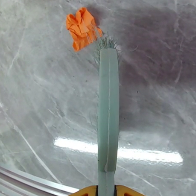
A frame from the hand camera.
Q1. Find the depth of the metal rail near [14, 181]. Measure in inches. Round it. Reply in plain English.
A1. Relative to the camera, the metal rail near [14, 181] sits at a depth of 12 inches.

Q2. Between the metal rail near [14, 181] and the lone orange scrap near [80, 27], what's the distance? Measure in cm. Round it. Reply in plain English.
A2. As the crow flies, the metal rail near [14, 181] to the lone orange scrap near [80, 27] is 31 centimeters.

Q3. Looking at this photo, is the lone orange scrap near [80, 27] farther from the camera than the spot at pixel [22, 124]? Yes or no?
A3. No.

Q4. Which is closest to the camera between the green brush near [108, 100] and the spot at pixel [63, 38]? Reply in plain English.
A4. Out of the green brush near [108, 100] and the spot at pixel [63, 38], closest to the camera is the green brush near [108, 100].

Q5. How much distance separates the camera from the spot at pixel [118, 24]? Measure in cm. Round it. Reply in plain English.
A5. The depth of the spot at pixel [118, 24] is 20 centimeters.

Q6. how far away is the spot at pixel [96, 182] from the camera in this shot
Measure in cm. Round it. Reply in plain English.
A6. From the lens, the spot at pixel [96, 182] is about 24 centimeters away.

